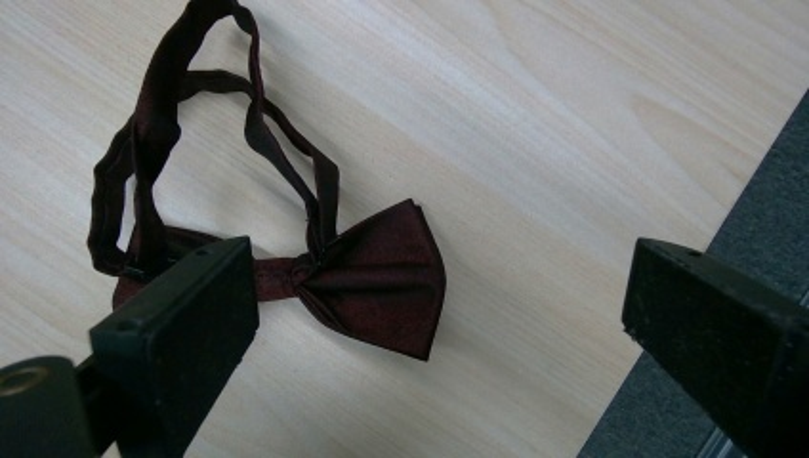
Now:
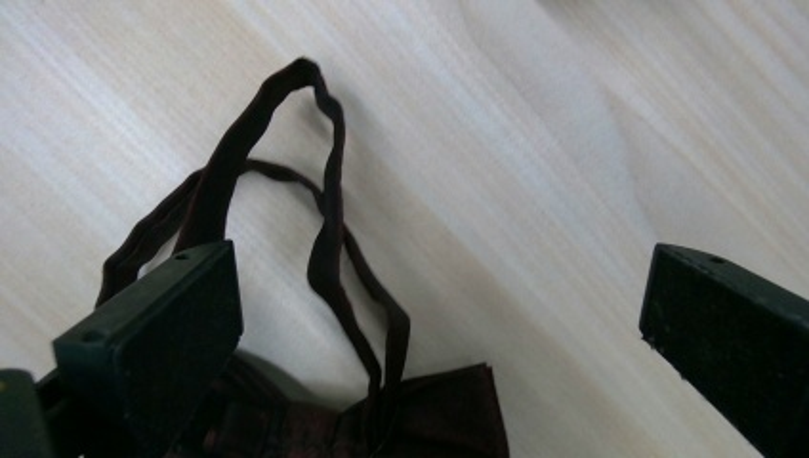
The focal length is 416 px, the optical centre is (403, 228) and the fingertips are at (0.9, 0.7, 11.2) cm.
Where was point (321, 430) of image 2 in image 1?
[281, 265]
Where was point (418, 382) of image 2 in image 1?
[356, 223]
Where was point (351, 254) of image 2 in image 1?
[277, 119]
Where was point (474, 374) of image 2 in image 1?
[402, 209]
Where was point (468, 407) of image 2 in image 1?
[400, 233]
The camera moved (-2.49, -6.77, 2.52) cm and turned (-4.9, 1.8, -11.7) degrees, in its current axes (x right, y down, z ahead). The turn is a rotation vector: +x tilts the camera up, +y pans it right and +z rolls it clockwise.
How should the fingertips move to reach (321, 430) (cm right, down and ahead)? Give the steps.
Match in image 1: (281, 265)
Lens distortion: small
With the camera's turn undone = (281, 265) rotated by (4.9, -1.8, 11.7) degrees = (266, 203)
Parallax in y = 203 - 430 = -227 px
Pixels from centre = 203 - 228 = -25 px
Depth = (focal length * move down - pixels from centre * move ahead) / parallax = (416 * (-6.77) - (-25) * 2.52) / (-227) = (-2816.32 - (-63)) / (-227) = -2753.32 / (-227) = 12.1 cm
Right of the camera = (x - centre x) * depth / focal length = (321 - 403) * 12.1 / 416 = -2.4 cm
Down from the camera = (y - centre y) * depth / focal length = (430 - 228) * 12.1 / 416 = 5.9 cm
From the fingertips = (right, down, depth) - fingertips = (-2.4, 5.9, 12.1) - (0.9, 0.7, 11.2) = (-3.3, 5.2, 0.9) cm
If I closed now, would that point be between the fingertips? no
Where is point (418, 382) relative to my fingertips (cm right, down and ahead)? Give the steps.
Match in image 1: (356, 223)
Lens distortion: small
With the camera's turn undone = (356, 223) rotated by (4.9, -1.8, 11.7) degrees = (348, 177)
Parallax in y = 177 - 382 = -205 px
Pixels from centre = 177 - 228 = -51 px
Depth = (focal length * move down - pixels from centre * move ahead) / parallax = (416 * (-6.77) - (-51) * 2.52) / (-205) = (-2816.32 - (-128.52)) / (-205) = -2687.8 / (-205) = 13.1 cm
Right of the camera = (x - centre x) * depth / focal length = (418 - 403) * 13.1 / 416 = 0.5 cm
Down from the camera = (y - centre y) * depth / focal length = (382 - 228) * 13.1 / 416 = 4.8 cm
From the fingertips = (right, down, depth) - fingertips = (0.5, 4.8, 13.1) - (0.9, 0.7, 11.2) = (-0.4, 4.1, 1.9) cm
If I closed now, would that point be between the fingertips? no
